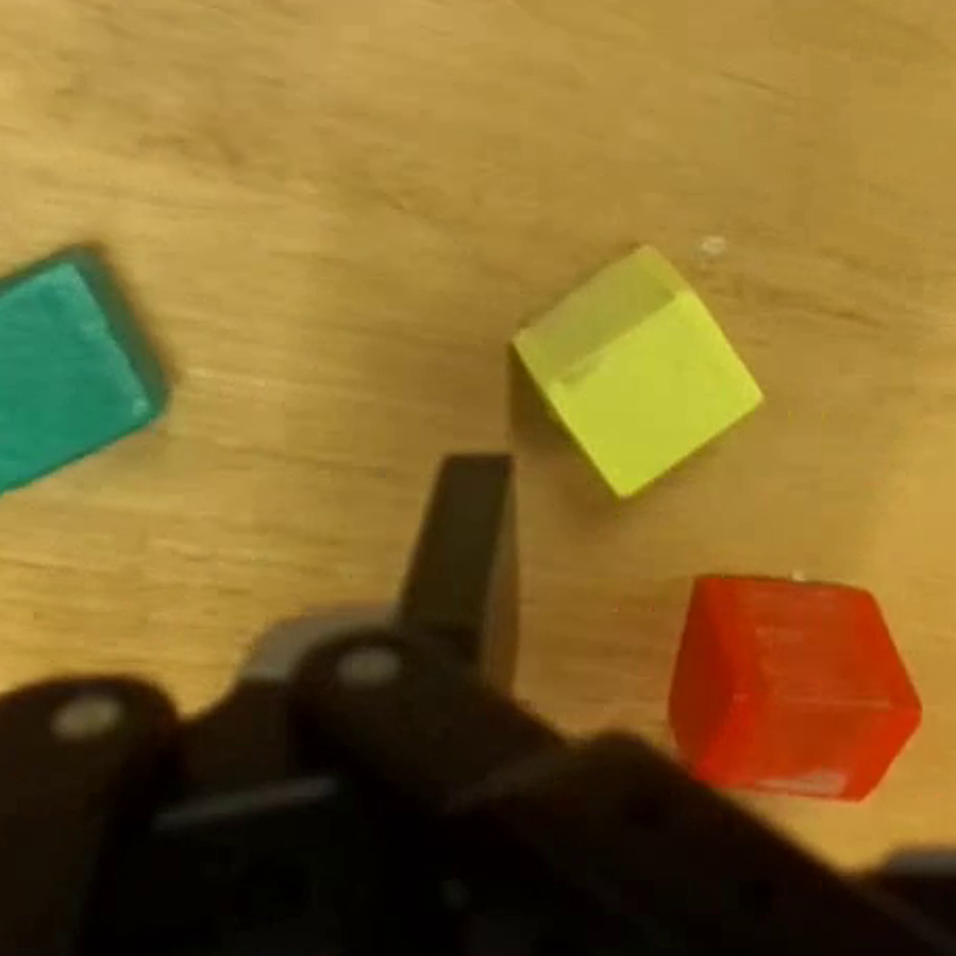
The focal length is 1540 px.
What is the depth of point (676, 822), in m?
0.09
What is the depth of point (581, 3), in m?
0.29
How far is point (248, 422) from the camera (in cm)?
29.2
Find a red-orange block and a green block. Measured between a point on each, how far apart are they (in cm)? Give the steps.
Red-orange block: at (797, 711), depth: about 27.9 cm
Green block: at (34, 370), depth: about 25.8 cm
Difference in the image plane: about 14.4 cm
Depth difference = 27.9 - 25.8 = 2.1 cm
Total distance = sqrt(difference in the image plane^2 + depth difference^2) = sqrt(14.4^2 + 2.1^2) = 14.6 cm
